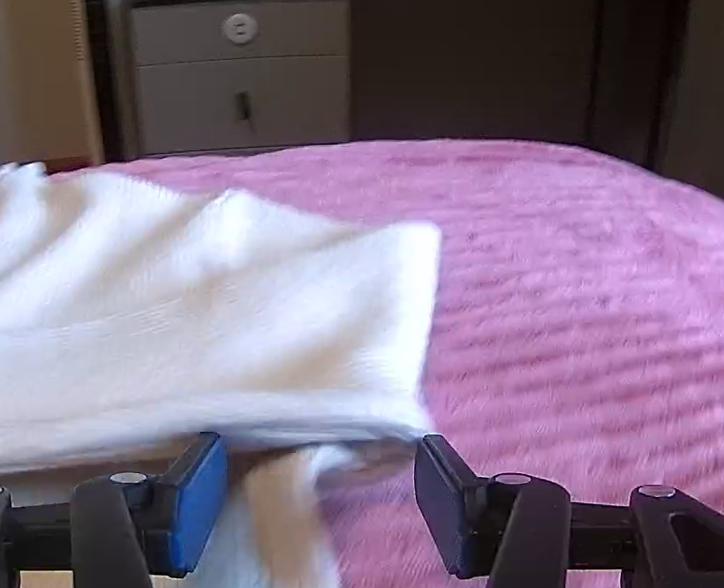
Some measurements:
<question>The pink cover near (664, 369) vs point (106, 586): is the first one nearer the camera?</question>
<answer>No</answer>
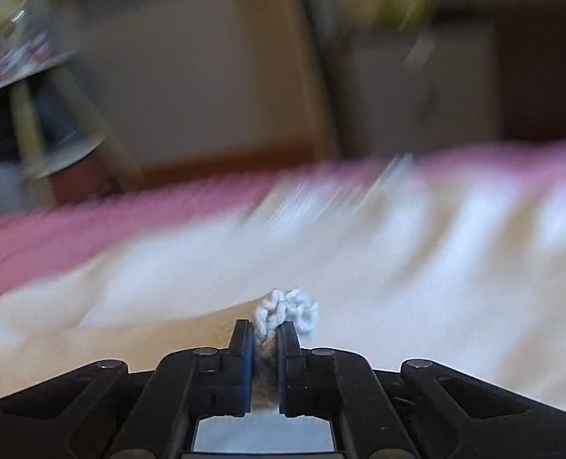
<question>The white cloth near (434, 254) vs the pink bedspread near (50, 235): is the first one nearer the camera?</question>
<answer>Yes</answer>
